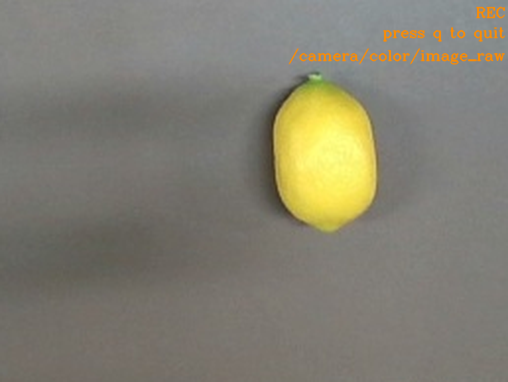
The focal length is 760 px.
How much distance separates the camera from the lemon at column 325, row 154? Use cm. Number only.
42.8
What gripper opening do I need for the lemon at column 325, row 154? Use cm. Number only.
6.0
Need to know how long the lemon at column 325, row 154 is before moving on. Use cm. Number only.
9.2
